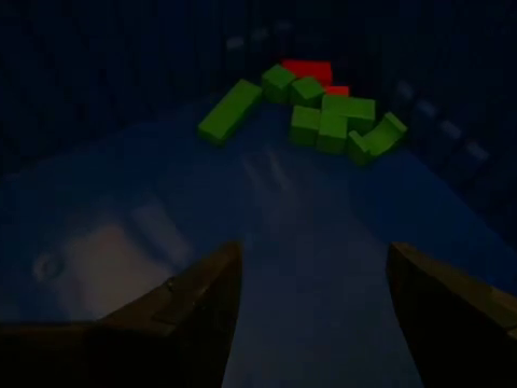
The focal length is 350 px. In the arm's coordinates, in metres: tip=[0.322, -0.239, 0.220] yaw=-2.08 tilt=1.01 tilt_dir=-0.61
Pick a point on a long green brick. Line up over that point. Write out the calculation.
Long green brick: at (351, 107)
Going straight down, the gripper lands at: (253, 375)
Offset right in the picture ≈ 0.092 m
Offset up in the picture ≈ 0.262 m
Picture right, in the arm's axes = (cos(yaw), sin(yaw)) = (cos(-2.08), sin(-2.08)) = (-0.487, -0.873)
Picture up, in the arm's axes = (-sin(yaw), cos(yaw)) = (0.873, -0.487)
Move = offset right × picture right + offset up × picture up = 0.092 × (-0.487, -0.873) + 0.262 × (0.873, -0.487) = (0.184, -0.208) m
New position = tip + move = (0.322, -0.239) + (0.184, -0.208) = (0.506, -0.447) m
Length of the move = √(0.184² + (-0.208)²) = 0.278 m
Lined up before moving (within 0.02 m)? 0.278 ≥ 0.02, so no
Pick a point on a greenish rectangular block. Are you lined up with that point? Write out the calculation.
Greenish rectangular block: at (304, 133)
Going straight down, the gripper lands at: (253, 375)
Offset right in the picture ≈ 0.041 m
Offset up in the picture ≈ 0.231 m
Picture right, in the arm's axes = (cos(yaw), sin(yaw)) = (cos(-2.08), sin(-2.08)) = (-0.487, -0.873)
Picture up, in the arm's axes = (-sin(yaw), cos(yaw)) = (0.873, -0.487)
Move = offset right × picture right + offset up × picture up = 0.041 × (-0.487, -0.873) + 0.231 × (0.873, -0.487) = (0.182, -0.148) m
New position = tip + move = (0.322, -0.239) + (0.182, -0.148) = (0.504, -0.387) m
Length of the move = √(0.182² + (-0.148)²) = 0.235 m
Lined up (within 0.02 m)? 0.235 ≥ 0.02, so no
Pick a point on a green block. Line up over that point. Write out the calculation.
Green block: at (218, 127)
Going straight down, the gripper lands at: (253, 375)
Offset right in the picture ≈ -0.053 m
Offset up in the picture ≈ 0.232 m
Picture right, in the arm's axes = (cos(yaw), sin(yaw)) = (cos(-2.08), sin(-2.08)) = (-0.487, -0.873)
Picture up, in the arm's axes = (-sin(yaw), cos(yaw)) = (0.873, -0.487)
Move = offset right × picture right + offset up × picture up = -0.053 × (-0.487, -0.873) + 0.232 × (0.873, -0.487) = (0.228, -0.067) m
New position = tip + move = (0.322, -0.239) + (0.228, -0.067) = (0.550, -0.306) m
Length of the move = √(0.228² + (-0.067)²) = 0.238 m
Lined up before moving (within 0.02 m)? 0.238 ≥ 0.02, so no
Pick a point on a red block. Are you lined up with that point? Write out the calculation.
Red block: at (316, 69)
Going straight down, the gripper lands at: (253, 375)
Offset right in the picture ≈ 0.056 m
Offset up in the picture ≈ 0.334 m
Picture right, in the arm's axes = (cos(yaw), sin(yaw)) = (cos(-2.08), sin(-2.08)) = (-0.487, -0.873)
Picture up, in the arm's axes = (-sin(yaw), cos(yaw)) = (0.873, -0.487)
Move = offset right × picture right + offset up × picture up = 0.056 × (-0.487, -0.873) + 0.334 × (0.873, -0.487) = (0.264, -0.212) m
New position = tip + move = (0.322, -0.239) + (0.264, -0.212) = (0.586, -0.451) m
Length of the move = √(0.264² + (-0.212)²) = 0.339 m
Lined up (within 0.02 m)? 0.339 ≥ 0.02, so no
